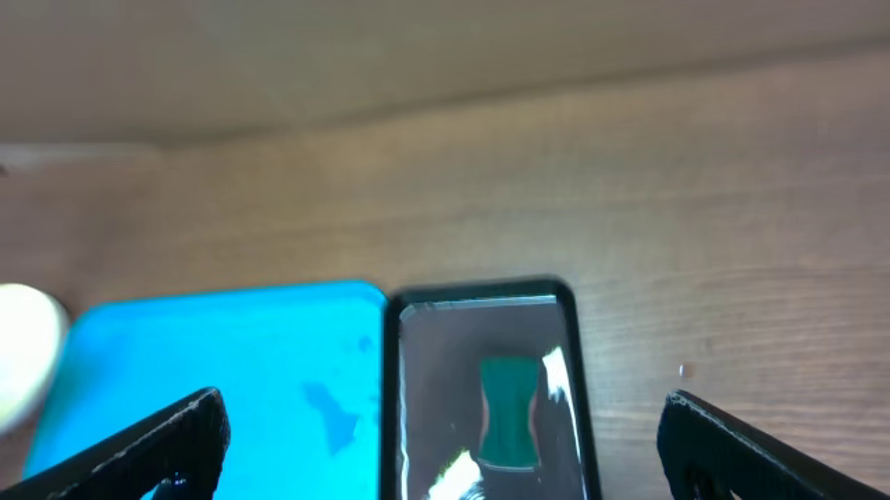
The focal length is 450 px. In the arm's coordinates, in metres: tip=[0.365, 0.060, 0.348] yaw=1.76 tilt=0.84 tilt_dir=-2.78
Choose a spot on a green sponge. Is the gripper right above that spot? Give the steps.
Green sponge: at (508, 446)
Spot straight below the gripper: (513, 432)
Error right in the picture: about -0.004 m
Error up in the picture: about -0.011 m
Picture right, in the arm's axes = (cos(yaw), sin(yaw)) = (cos(1.76), sin(1.76)) = (-0.188, 0.982)
Picture up, in the arm's axes = (-sin(yaw), cos(yaw)) = (-0.982, -0.188)
Move = error right * picture right + error up * picture up = -0.004 * (-0.188, 0.982) + (-0.011) * (-0.982, -0.188) = (0.012, -0.002) m
Goal = tip + move = (0.365, 0.060) + (0.012, -0.002) = (0.377, 0.058) m
Length of the move = sqrt(0.012^2 + (-0.002)^2) = 0.012 m
Lined up (within 0.02 m)? 0.012 < 0.02, so yes
